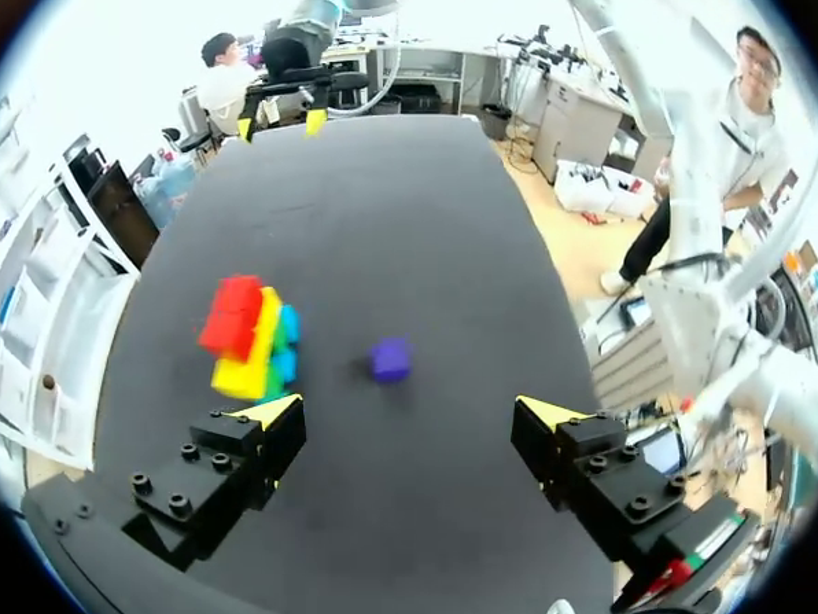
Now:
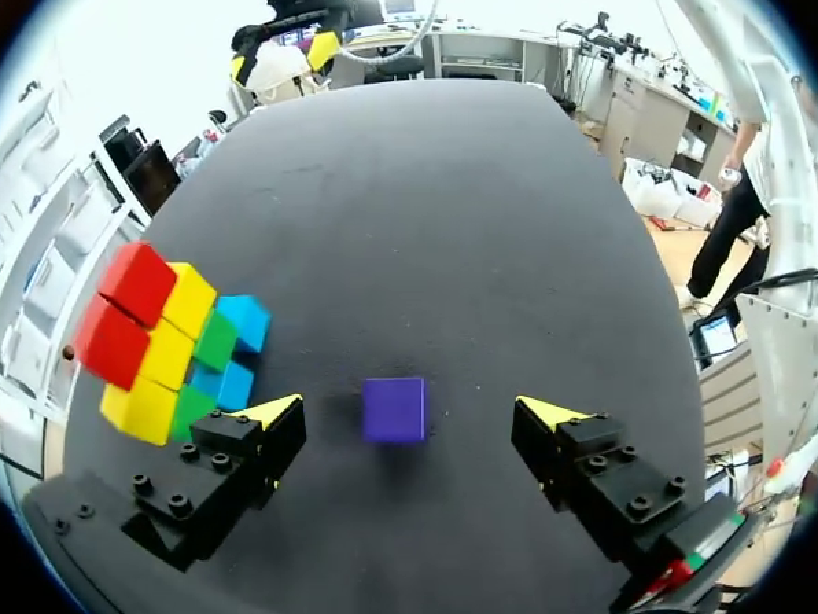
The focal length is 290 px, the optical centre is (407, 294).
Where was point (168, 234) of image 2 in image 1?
[175, 264]
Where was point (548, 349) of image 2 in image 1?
[469, 323]
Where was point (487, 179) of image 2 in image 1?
[427, 216]
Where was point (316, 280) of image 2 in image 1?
[323, 294]
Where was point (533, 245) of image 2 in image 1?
[458, 261]
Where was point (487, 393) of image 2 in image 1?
[436, 349]
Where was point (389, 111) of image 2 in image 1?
[349, 154]
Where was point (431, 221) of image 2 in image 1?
[392, 250]
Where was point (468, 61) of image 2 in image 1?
[409, 72]
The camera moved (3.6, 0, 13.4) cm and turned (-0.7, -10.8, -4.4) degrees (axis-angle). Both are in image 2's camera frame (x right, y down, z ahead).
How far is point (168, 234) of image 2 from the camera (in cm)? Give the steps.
Match in image 1: (175, 264)
Lens distortion: too large to triangulate
Depth by eye ≈ 29.5 cm
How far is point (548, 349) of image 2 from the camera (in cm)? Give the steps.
Match in image 1: (469, 323)
Lens distortion: too large to triangulate
Depth by eye ≈ 16.7 cm
